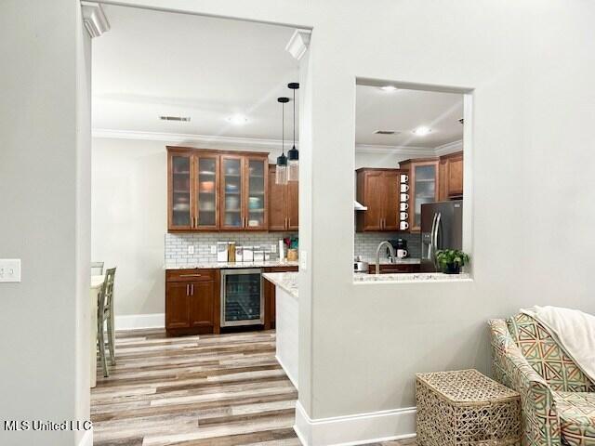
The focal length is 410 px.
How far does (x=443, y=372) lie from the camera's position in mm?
2645

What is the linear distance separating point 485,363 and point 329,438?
1.14 m

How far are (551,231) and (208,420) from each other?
273cm

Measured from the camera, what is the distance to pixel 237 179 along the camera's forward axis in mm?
5883

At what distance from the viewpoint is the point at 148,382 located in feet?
12.0

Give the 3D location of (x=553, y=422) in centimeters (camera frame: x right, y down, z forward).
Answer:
(123, 96, 200)

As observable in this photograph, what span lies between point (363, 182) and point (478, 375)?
14.0 feet

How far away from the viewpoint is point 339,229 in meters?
2.53

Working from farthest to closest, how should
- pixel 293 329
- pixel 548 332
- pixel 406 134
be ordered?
pixel 406 134 → pixel 293 329 → pixel 548 332

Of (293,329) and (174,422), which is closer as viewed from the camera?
(174,422)

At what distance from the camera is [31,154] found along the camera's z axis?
210 centimetres

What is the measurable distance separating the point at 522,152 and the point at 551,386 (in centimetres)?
148

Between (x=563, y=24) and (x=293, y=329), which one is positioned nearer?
(x=563, y=24)

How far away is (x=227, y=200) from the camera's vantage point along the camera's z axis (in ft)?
19.2

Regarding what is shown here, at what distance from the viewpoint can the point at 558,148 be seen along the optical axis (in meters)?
2.87

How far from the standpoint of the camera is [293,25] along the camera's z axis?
2455 mm

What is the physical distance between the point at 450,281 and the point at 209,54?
2427 millimetres

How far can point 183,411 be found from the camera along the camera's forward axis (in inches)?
121

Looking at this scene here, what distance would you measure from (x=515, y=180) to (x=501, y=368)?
4.01 ft

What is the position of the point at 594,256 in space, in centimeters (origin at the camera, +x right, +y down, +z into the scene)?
(211, 24, 295)

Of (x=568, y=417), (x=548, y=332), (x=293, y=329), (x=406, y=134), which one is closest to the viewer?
(x=568, y=417)

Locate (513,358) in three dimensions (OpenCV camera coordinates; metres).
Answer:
(1.23, 0.77, 2.36)

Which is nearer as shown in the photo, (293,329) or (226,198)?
(293,329)
